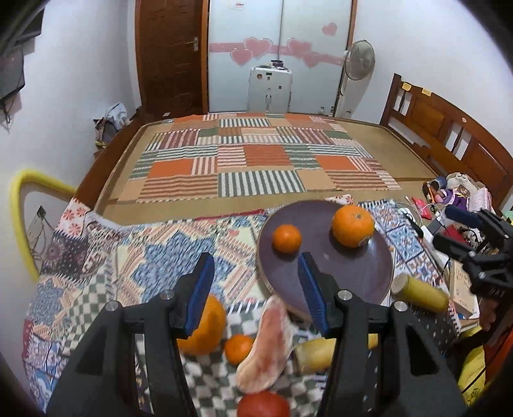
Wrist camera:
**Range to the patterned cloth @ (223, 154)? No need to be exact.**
Roughly 79 cm.

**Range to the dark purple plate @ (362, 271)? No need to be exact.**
Roughly 23 cm.

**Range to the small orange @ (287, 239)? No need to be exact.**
Roughly 24 cm.

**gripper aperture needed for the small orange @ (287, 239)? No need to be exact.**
Maybe 4 cm.

